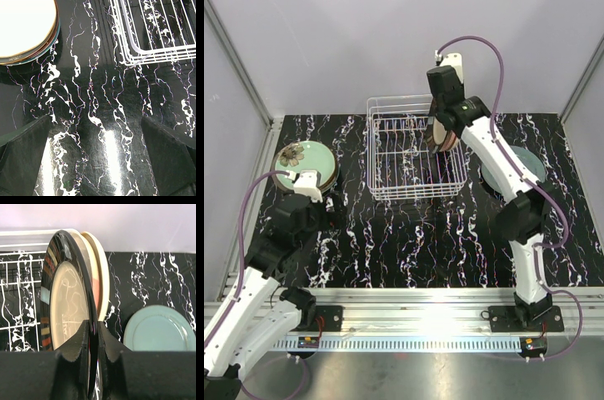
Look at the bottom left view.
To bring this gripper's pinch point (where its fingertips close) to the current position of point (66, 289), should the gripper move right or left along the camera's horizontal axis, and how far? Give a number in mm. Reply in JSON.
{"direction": "left", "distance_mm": 38}

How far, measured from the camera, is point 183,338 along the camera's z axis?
0.47 meters

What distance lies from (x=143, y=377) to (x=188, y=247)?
617 mm

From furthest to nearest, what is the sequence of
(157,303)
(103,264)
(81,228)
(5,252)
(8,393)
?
(157,303) > (5,252) > (81,228) > (103,264) > (8,393)

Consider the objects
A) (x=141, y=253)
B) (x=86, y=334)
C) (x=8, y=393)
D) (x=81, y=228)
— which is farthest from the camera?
(x=141, y=253)

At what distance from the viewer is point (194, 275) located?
547mm

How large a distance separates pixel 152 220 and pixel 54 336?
13.95 inches

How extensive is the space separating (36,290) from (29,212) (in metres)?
0.19

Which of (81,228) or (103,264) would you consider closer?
(103,264)

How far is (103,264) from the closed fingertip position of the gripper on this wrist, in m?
0.13

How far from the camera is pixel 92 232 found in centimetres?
40.5

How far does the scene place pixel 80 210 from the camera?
1.099 feet

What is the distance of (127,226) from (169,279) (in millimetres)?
230

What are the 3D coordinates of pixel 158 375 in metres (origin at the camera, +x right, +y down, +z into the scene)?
(0.012, 0.014, 0.031)

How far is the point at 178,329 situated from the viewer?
18.57 inches

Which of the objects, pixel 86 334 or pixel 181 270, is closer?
pixel 86 334

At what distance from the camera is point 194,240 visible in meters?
0.50

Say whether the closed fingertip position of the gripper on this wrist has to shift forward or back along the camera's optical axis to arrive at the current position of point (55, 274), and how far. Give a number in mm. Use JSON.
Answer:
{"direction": "forward", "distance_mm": 78}

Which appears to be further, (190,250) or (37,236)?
(190,250)

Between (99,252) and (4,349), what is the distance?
12.63 inches

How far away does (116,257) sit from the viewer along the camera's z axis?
0.50 metres

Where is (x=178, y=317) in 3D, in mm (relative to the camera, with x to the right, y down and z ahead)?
(237, 44, 471)

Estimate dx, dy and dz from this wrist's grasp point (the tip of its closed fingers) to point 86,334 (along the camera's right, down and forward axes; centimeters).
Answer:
(-0.3, 0.2, -3.9)

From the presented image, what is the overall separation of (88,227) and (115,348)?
36.7 centimetres

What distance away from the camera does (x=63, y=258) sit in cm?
19.7

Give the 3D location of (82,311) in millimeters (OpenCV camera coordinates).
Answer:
(-17, 11, 186)

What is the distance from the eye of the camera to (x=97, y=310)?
0.26m
